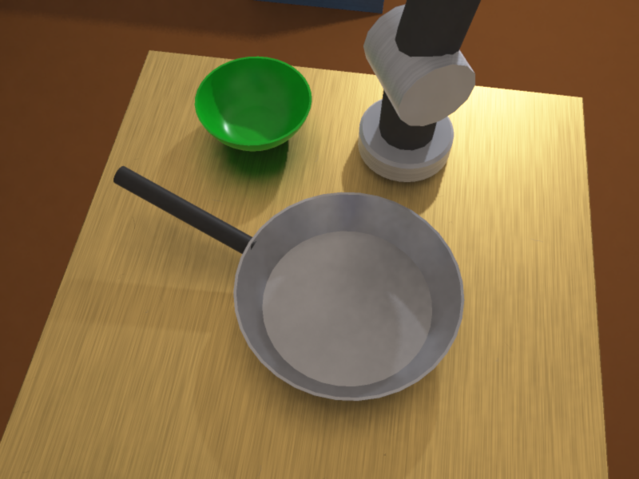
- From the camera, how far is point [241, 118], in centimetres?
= 86.2
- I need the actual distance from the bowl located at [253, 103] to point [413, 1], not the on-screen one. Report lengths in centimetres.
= 29.6
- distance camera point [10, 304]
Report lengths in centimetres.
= 171.4
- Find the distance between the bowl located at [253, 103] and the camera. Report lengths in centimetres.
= 87.4
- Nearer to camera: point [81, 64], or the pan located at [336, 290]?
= pan located at [336, 290]
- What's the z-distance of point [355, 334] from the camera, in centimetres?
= 71.2
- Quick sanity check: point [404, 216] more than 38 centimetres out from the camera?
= Yes
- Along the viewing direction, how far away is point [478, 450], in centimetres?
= 65.6
